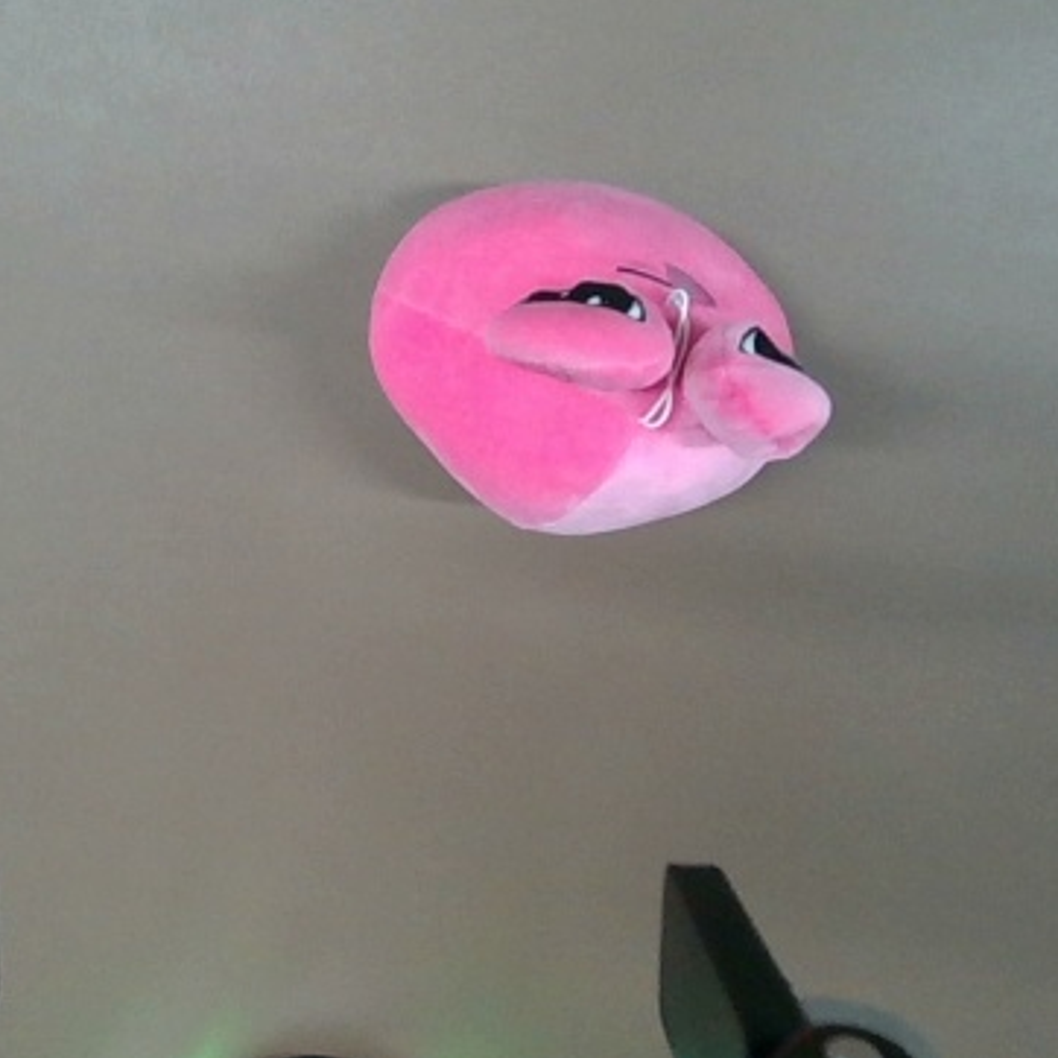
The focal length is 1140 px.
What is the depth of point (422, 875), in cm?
64.0
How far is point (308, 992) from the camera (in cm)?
66.8
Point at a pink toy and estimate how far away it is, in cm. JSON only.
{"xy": [577, 346], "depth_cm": 37.7}
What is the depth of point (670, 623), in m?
0.588
